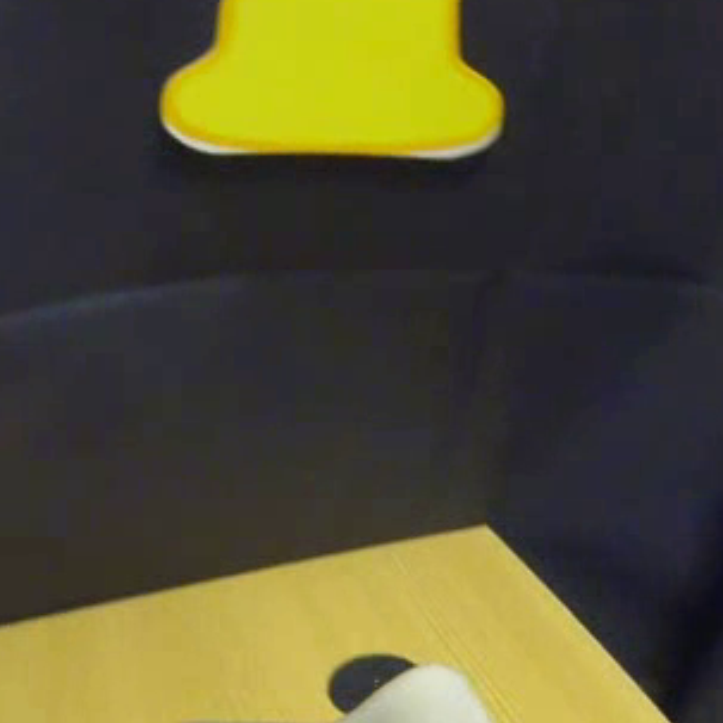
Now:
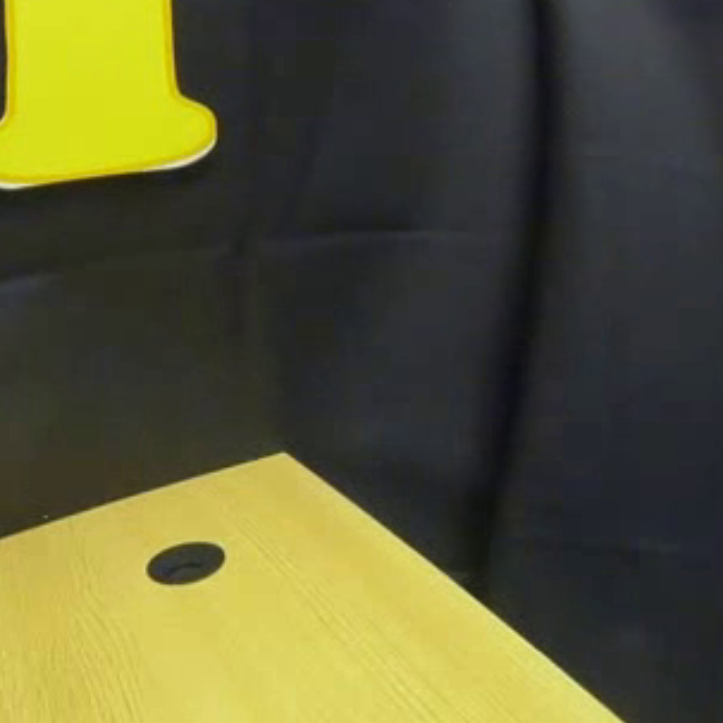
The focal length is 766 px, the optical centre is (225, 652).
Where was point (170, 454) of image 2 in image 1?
[354, 515]
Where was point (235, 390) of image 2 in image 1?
[449, 446]
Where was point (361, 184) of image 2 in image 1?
[648, 216]
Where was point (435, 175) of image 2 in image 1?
out of view
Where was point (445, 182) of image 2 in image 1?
out of view
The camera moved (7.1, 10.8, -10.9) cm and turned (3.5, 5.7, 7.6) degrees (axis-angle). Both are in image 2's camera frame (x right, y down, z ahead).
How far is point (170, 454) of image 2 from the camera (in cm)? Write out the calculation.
Match in image 1: (354, 515)
Lens distortion: too large to triangulate
Depth ≈ 61.4 cm
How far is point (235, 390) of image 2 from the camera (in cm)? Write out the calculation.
Match in image 1: (449, 446)
Lens distortion: too large to triangulate
Depth ≈ 59.1 cm
